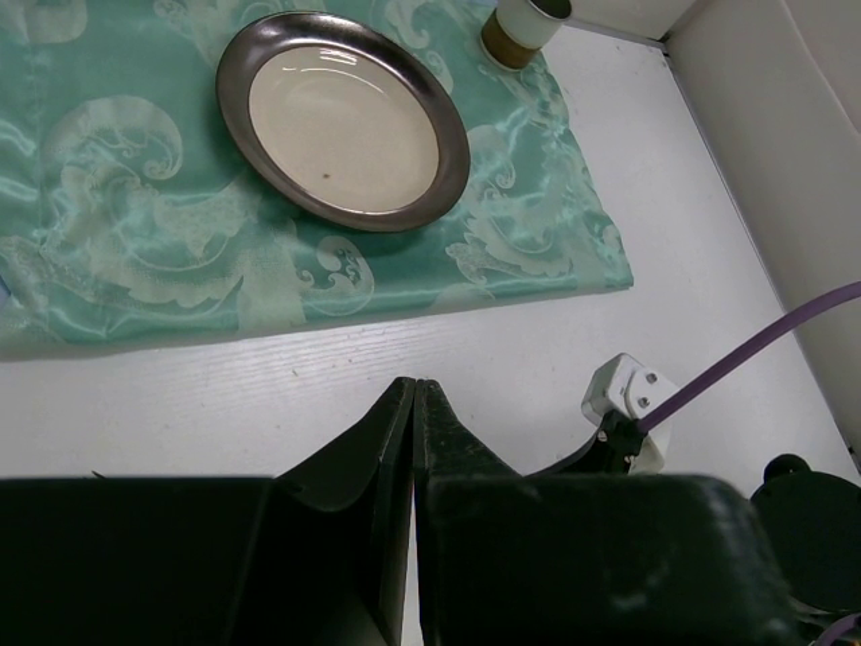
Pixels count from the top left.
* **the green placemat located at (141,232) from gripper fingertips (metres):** 0.29
